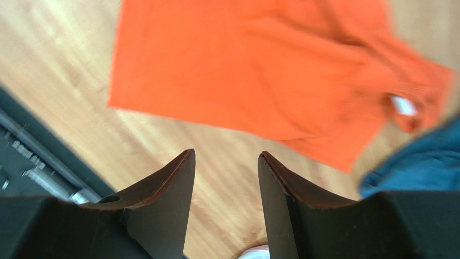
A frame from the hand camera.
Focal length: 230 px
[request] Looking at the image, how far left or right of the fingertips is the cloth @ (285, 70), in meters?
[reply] Should be 0.071 meters to the right.
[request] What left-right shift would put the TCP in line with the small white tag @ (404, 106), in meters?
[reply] Looks like 0.264 meters to the right.
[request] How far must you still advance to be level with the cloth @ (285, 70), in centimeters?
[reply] Something like 15.3 centimeters.
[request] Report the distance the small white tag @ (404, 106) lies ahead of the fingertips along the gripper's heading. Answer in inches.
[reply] I'd say 6.3 inches.
